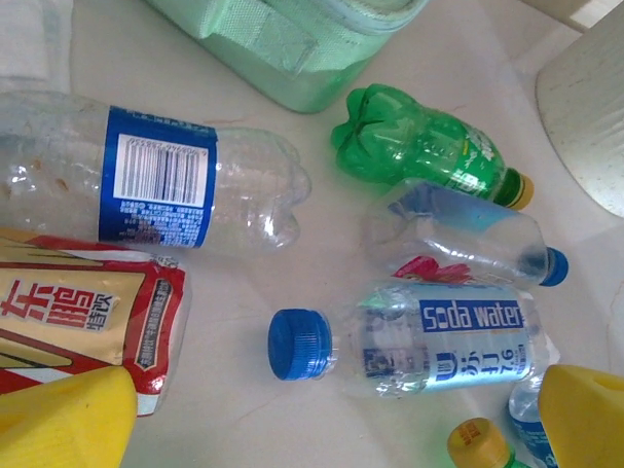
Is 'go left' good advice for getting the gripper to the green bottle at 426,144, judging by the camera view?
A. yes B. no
B
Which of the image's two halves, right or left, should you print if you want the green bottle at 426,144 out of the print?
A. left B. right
A
